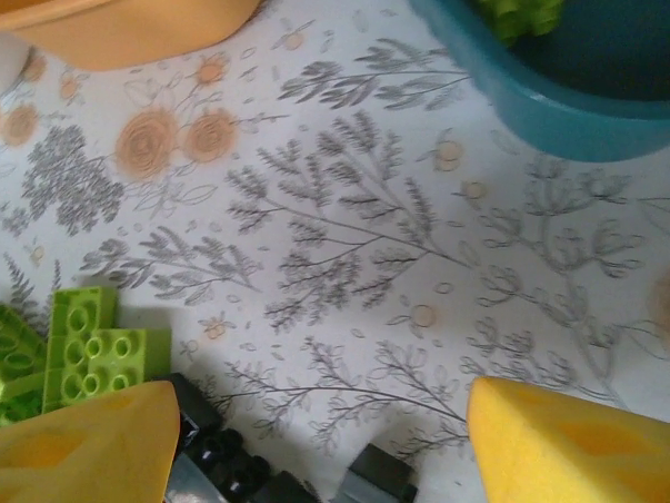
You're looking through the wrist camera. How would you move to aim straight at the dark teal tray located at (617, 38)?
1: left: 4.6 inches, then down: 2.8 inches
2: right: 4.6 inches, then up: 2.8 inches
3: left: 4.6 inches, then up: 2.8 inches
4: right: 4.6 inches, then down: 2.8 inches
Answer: 2
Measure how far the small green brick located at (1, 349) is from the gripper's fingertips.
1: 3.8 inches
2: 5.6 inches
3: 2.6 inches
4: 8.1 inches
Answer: 4
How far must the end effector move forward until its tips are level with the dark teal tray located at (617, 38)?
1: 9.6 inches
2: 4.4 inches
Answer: 2
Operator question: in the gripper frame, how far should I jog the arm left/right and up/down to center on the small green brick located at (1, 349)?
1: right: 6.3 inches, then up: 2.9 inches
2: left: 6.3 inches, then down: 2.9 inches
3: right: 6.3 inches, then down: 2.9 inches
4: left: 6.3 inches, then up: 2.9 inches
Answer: 2
